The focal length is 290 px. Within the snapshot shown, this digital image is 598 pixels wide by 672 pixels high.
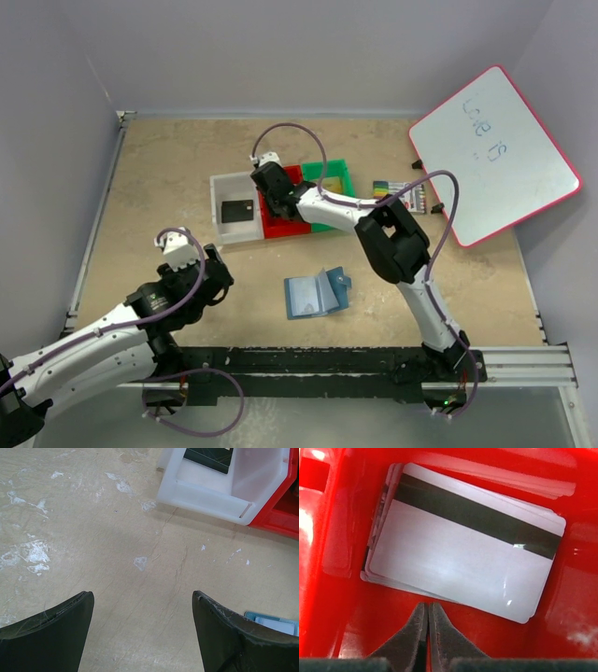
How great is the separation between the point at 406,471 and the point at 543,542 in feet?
0.247

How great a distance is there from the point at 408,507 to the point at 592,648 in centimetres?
9.8

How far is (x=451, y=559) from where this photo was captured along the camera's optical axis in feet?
0.469

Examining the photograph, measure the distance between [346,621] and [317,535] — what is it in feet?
0.227

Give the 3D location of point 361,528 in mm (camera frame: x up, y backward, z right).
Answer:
(13, -120, -36)

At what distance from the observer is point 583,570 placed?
128 mm

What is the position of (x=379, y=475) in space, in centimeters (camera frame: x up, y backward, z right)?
(3.6, -12.5, -3.0)

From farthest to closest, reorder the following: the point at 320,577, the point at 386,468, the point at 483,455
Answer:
1. the point at 386,468
2. the point at 483,455
3. the point at 320,577

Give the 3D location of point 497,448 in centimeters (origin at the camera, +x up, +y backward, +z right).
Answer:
(3.7, -9.9, 1.6)

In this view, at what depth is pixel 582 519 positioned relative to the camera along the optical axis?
0.137 metres

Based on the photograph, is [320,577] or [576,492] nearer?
[320,577]

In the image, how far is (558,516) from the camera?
0.148 meters

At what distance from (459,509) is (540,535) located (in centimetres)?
4.3

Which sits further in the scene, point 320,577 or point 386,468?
point 386,468

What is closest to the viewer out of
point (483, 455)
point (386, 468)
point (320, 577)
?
point (320, 577)

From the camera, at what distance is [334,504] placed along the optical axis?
0.267 ft

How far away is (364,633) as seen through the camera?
0.145 meters

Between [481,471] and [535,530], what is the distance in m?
0.043

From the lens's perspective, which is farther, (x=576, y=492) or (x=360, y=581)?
(x=360, y=581)

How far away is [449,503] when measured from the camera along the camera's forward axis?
14.0cm

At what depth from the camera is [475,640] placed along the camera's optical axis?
153 millimetres

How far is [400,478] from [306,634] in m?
0.082

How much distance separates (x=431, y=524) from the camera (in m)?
0.140
